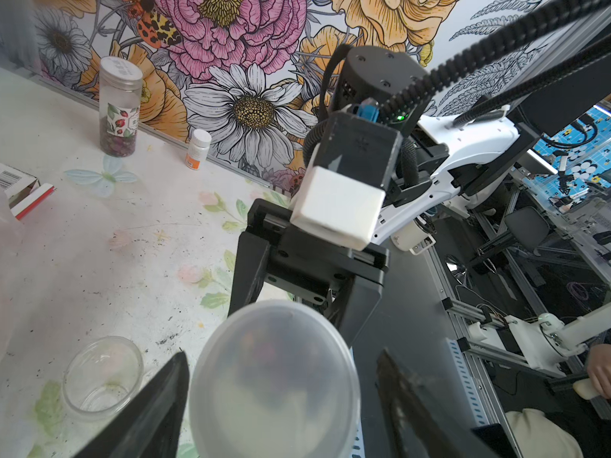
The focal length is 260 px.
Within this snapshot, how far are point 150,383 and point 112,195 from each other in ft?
1.658

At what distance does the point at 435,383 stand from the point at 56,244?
787 mm

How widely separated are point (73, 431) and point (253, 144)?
62.7cm

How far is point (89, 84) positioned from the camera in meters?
0.590

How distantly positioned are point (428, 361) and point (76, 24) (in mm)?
1077

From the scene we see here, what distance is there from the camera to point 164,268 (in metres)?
0.435

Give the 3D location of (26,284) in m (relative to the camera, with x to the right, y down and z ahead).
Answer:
(-0.379, 0.071, 0.323)

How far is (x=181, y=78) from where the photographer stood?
58.9 cm

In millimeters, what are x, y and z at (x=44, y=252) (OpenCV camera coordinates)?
(-387, 32, 353)

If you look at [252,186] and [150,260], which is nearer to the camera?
[150,260]

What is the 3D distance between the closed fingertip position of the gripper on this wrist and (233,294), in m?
0.075

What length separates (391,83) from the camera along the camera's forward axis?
164mm

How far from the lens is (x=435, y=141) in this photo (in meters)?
0.310

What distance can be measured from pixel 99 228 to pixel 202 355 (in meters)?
0.457

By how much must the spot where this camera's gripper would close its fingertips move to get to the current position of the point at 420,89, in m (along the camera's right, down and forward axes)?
(0.060, -0.108, 0.025)

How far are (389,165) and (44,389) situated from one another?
43.2 centimetres

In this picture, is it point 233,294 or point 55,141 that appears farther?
point 55,141

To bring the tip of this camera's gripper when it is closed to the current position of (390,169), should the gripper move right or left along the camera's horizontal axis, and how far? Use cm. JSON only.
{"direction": "right", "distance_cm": 4.0}

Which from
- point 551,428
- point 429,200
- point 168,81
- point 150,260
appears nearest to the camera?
point 150,260

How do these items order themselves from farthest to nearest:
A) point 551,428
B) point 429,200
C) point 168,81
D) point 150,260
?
point 551,428 → point 168,81 → point 429,200 → point 150,260

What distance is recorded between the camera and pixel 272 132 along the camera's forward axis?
2.261 ft

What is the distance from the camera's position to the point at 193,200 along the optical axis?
0.548 metres

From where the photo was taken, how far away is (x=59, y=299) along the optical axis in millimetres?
334

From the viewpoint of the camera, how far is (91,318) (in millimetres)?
342

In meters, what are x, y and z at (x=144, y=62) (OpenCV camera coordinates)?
(-0.375, -0.364, 0.563)

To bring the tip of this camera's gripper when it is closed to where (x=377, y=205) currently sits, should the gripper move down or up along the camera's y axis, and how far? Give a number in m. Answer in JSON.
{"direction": "up", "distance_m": 0.056}

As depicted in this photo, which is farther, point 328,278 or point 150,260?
point 150,260
